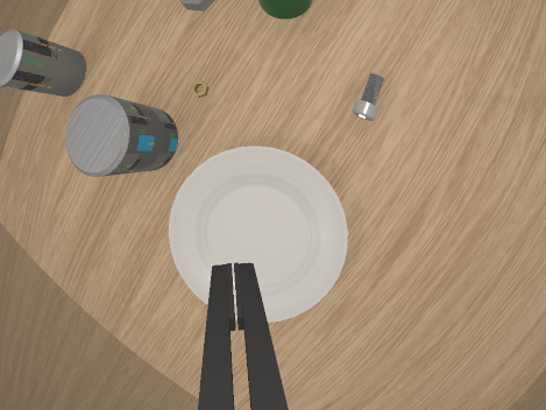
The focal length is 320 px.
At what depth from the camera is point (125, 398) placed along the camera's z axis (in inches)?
48.33

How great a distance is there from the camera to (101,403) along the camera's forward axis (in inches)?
49.73

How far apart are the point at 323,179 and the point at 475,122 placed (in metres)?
0.188

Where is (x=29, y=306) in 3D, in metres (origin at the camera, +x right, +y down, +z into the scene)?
(-1.215, 0.526, 1.234)

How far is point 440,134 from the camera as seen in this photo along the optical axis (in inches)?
12.12

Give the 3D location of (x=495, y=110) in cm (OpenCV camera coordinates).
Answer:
(25.4, -10.5, 29.4)

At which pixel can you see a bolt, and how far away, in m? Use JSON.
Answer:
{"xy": [369, 98], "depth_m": 0.296}

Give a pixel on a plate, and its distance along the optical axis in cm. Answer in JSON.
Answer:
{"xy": [261, 227], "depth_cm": 34.3}

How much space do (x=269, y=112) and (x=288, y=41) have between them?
3.22 inches

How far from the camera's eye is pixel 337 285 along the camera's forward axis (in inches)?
13.63

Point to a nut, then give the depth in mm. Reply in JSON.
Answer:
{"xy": [197, 85], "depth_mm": 328}

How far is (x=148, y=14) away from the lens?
0.326m

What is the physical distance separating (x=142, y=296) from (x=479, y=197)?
426 millimetres

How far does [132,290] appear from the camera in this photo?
0.383 m

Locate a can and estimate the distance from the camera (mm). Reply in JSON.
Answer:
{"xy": [119, 136], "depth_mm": 238}

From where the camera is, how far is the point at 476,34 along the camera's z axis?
283 millimetres

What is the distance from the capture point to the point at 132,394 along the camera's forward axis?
3.983 ft
